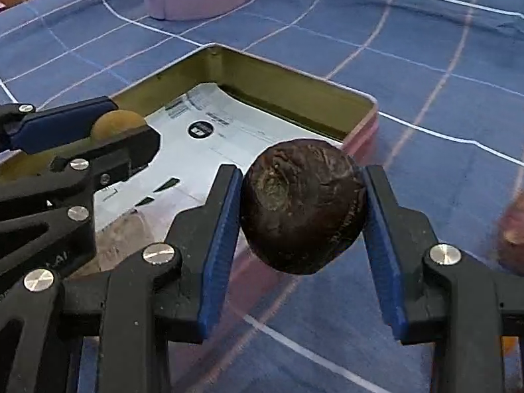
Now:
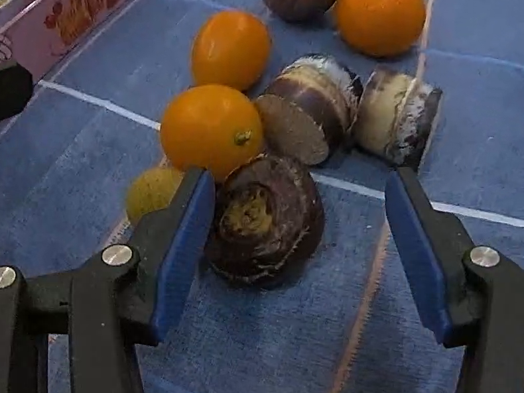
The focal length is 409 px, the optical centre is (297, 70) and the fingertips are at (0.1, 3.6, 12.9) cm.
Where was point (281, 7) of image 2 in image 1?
[521, 269]
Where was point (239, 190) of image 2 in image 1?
out of view
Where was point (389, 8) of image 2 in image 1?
out of view
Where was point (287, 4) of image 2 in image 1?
out of view
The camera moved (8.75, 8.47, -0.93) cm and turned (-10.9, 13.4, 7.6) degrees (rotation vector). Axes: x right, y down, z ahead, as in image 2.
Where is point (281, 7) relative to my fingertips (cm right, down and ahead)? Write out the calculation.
In image 1: (521, 269)
Lens distortion: too large to triangulate
Depth ≈ 20.9 cm
Right of the camera = (x − centre x) × depth ÷ focal length = (281 − 297) × 20.9 ÷ 409 = -0.8 cm
Down from the camera = (y − centre y) × depth ÷ focal length = (7 − 70) × 20.9 ÷ 409 = -3.2 cm
From the fingertips = (right, down, depth) − fingertips = (-0.8, -3.2, 20.9) − (0.1, 3.6, 12.9) = (-0.9, -6.8, 8.0) cm
If I closed now, would that point be between the fingertips? no
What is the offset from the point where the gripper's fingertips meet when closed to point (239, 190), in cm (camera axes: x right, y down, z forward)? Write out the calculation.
In image 1: out of view, so can't triangulate
Depth ≈ 12.0 cm
Right of the camera ≈ -1.8 cm
Down from the camera ≈ 3.7 cm
From the fingertips = (right, down, depth) − fingertips = (-1.8, 3.7, 12.0) − (0.1, 3.6, 12.9) = (-1.9, 0.1, -0.9) cm
If I closed now, would that point be between the fingertips? yes
